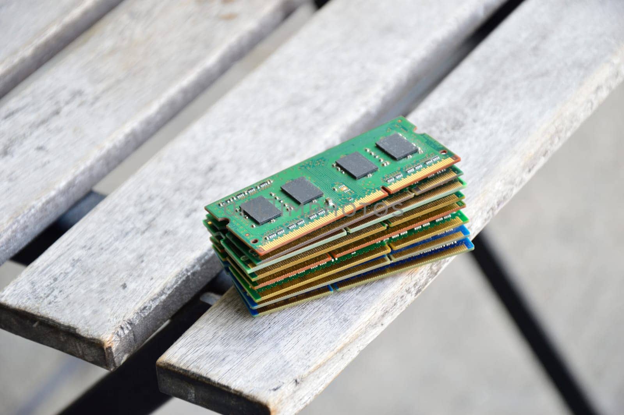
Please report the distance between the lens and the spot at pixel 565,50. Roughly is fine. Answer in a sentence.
The estimated depth of the spot at pixel 565,50 from the camera is 0.40m.

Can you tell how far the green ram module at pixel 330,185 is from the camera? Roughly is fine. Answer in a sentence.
From the viewpoint of this photo, the green ram module at pixel 330,185 is 0.32m away.

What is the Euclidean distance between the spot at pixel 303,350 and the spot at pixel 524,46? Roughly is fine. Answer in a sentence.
The spot at pixel 524,46 lies at a distance from the spot at pixel 303,350 of about 0.16m.

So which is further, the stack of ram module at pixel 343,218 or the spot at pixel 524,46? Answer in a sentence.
Out of the stack of ram module at pixel 343,218 and the spot at pixel 524,46, the one further from the camera is the spot at pixel 524,46.

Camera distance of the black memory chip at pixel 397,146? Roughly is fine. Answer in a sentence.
Seen from the camera, the black memory chip at pixel 397,146 lies at a depth of 0.32m.

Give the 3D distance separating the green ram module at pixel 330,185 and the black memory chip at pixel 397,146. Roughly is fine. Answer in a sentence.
The vector from the green ram module at pixel 330,185 to the black memory chip at pixel 397,146 has a length of 0.02m.

